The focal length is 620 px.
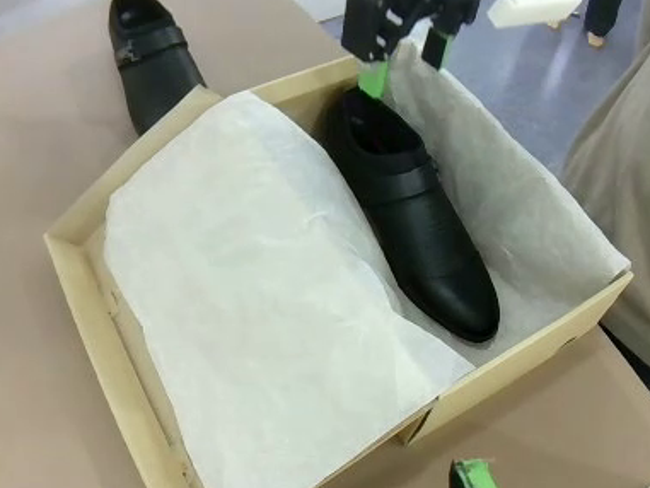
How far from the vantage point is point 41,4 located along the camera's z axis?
7.802 feet

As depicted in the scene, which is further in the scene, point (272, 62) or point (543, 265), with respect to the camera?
point (272, 62)

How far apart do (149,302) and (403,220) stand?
23.8cm

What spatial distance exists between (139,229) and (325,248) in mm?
194

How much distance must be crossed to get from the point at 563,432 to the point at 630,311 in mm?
245

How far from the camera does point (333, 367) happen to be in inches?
17.27

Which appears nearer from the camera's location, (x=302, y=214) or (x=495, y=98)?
(x=302, y=214)

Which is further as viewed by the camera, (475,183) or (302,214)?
(475,183)

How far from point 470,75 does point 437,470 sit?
6.525ft

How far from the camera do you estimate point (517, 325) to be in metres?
0.57

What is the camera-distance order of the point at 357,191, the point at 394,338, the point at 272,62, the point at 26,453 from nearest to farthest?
the point at 394,338 < the point at 26,453 < the point at 357,191 < the point at 272,62

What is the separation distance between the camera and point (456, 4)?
0.42m

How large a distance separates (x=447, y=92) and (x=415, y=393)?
322mm

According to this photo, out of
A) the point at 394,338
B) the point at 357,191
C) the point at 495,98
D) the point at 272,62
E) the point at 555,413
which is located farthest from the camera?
the point at 495,98

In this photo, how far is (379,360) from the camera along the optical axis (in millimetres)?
424

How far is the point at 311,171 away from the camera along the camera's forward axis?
1.684 ft

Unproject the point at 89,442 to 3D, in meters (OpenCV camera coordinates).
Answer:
(-0.200, 0.168, 0.483)

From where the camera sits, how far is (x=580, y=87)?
2275 millimetres

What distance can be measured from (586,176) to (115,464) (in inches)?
24.56

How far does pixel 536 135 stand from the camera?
2071 mm

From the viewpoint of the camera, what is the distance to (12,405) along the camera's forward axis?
0.50 metres

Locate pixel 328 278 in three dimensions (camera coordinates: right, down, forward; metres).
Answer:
(0.003, 0.026, 0.459)

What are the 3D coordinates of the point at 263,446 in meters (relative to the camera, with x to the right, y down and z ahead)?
(-0.045, 0.152, 0.448)
